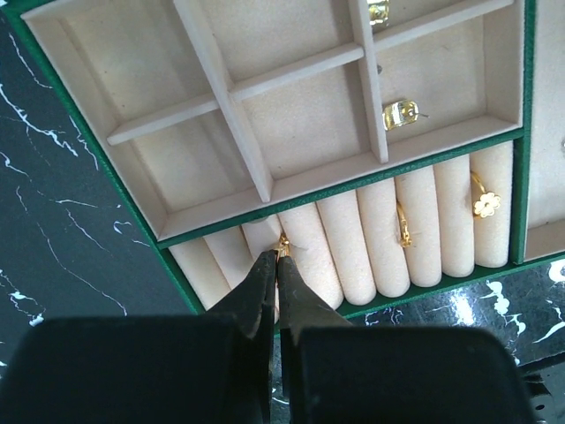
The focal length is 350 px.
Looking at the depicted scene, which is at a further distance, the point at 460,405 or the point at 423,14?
the point at 423,14

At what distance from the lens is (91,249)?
0.164 metres

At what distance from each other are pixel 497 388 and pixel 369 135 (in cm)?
12.2

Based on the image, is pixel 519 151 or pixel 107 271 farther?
pixel 107 271

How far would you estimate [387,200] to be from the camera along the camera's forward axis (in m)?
0.137

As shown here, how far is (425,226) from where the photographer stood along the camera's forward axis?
0.144m

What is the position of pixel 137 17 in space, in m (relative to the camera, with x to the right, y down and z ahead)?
(-0.051, -0.068, 0.118)

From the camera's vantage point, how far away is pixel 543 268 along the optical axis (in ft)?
0.610

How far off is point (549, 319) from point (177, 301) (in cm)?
21.9

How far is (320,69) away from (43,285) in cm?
16.9

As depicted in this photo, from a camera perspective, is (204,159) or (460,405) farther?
(204,159)

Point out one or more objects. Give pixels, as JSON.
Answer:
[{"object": "flower ring", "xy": [484, 204]}, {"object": "ring rolls", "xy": [340, 252]}]

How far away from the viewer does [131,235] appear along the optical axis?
0.529 ft

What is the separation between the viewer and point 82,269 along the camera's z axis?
169mm

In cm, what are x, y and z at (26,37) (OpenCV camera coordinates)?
(-7.6, -5.2, 10.1)

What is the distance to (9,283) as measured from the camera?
17.1 cm

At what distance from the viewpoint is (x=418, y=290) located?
161 millimetres

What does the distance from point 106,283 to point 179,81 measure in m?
0.110
